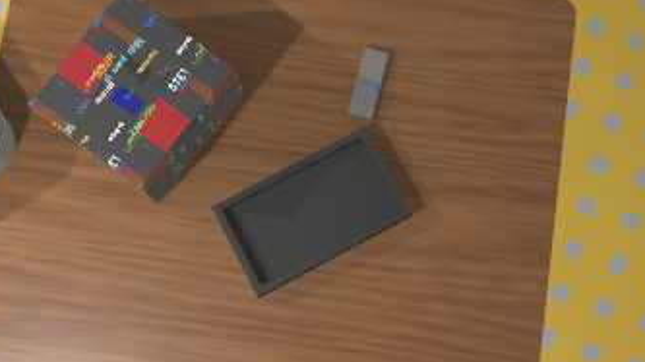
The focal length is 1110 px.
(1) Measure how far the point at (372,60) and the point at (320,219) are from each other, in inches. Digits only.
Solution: 6.0
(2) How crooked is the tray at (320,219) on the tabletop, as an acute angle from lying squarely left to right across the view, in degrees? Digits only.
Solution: 28
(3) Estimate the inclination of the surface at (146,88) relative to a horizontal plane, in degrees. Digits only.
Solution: 0
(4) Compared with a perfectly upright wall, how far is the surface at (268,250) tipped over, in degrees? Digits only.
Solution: 90
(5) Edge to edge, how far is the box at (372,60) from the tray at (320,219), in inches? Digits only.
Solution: 0.5
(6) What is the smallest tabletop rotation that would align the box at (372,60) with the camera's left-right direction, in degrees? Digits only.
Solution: 75
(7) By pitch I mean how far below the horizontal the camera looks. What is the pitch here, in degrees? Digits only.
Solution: 80
